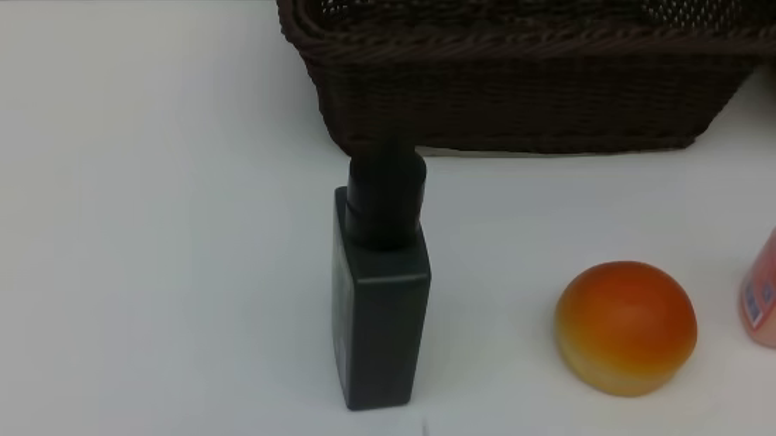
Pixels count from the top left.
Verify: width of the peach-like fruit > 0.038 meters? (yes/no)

yes

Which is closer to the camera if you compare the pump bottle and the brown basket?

the pump bottle

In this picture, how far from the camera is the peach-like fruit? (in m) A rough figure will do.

0.41 meters

